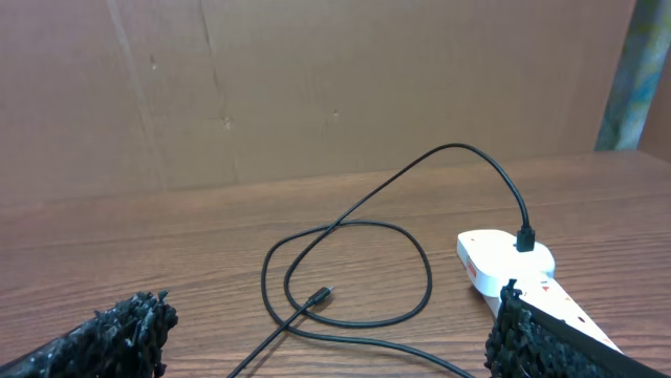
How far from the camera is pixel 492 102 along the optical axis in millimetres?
594

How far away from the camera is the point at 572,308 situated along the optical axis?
0.932 feet

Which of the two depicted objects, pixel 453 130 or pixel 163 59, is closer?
pixel 163 59

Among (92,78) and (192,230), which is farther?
(92,78)

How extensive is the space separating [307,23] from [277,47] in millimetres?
62

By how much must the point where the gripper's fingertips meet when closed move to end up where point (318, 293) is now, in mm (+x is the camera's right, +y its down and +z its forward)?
(-14, 72, 248)

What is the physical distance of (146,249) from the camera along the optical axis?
0.470 metres

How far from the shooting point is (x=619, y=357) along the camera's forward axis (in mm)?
61

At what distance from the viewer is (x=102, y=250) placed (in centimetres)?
47.8

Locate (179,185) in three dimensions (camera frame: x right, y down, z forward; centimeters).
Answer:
(-29.2, -0.4, 65.0)

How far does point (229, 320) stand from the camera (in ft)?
1.117

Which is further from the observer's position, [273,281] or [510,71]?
[510,71]

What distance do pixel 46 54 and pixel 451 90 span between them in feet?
2.212

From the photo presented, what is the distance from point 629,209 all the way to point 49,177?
95.8cm

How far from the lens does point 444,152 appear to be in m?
0.635

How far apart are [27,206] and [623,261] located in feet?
3.097

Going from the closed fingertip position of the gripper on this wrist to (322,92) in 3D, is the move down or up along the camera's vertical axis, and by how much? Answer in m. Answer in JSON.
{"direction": "up", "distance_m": 0.196}

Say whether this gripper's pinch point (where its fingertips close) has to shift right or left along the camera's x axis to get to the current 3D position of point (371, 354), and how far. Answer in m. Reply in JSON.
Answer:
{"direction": "right", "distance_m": 0.034}

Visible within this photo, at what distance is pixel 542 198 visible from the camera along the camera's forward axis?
0.500 meters

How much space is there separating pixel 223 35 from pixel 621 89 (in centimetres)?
68.5

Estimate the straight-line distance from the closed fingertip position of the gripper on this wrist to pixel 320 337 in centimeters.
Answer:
23.4

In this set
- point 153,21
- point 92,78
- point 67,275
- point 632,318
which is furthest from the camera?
point 92,78

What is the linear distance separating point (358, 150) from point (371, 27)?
0.207 metres

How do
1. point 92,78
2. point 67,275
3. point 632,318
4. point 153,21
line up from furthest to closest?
1. point 92,78
2. point 153,21
3. point 67,275
4. point 632,318

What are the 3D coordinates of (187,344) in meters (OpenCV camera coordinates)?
(-0.136, 0.148, 0.317)

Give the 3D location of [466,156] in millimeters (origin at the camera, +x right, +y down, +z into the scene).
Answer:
(251, -57, 638)

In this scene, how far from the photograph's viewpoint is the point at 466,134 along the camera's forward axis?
61.9 cm
